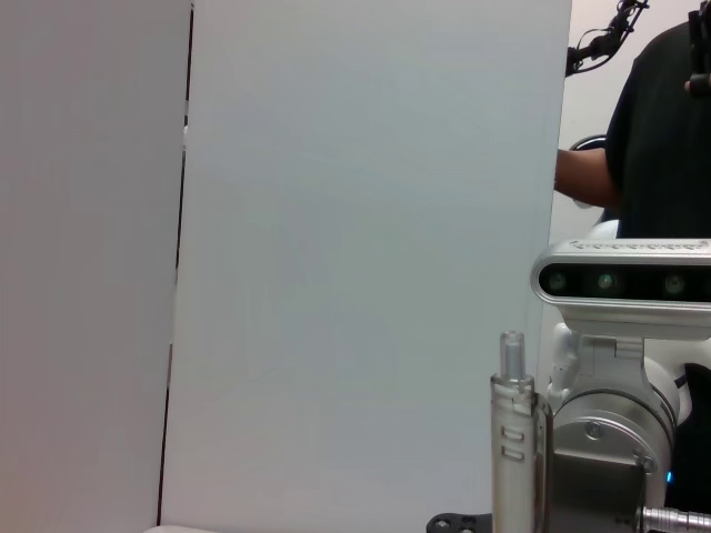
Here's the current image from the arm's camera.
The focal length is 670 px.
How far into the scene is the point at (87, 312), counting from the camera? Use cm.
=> 60.4 cm
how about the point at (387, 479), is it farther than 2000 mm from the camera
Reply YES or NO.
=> NO
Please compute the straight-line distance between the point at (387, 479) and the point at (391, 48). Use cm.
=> 46.7 cm
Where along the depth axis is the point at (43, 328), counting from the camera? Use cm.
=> 54.9 cm
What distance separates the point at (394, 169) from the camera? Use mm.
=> 725 mm
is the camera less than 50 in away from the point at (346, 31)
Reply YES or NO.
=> YES
